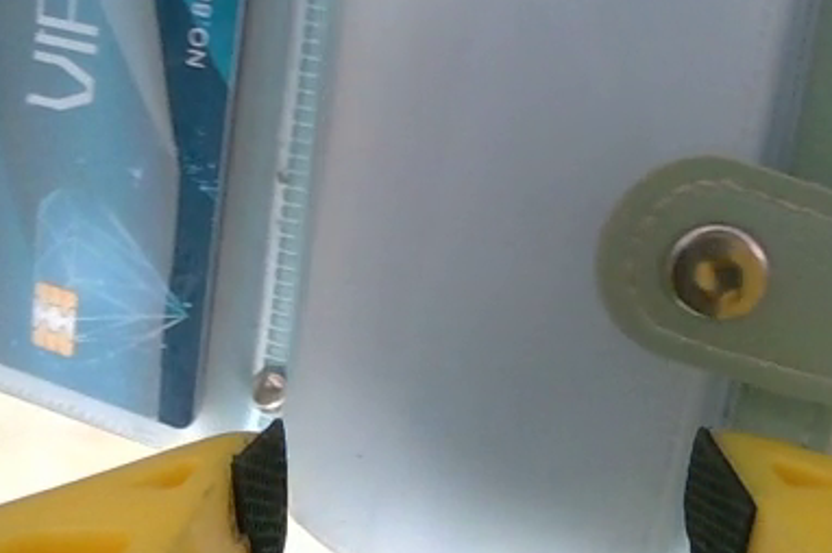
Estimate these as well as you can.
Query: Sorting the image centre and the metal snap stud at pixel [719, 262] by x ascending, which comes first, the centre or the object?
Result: The centre.
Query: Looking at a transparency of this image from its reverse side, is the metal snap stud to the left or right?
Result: Left.
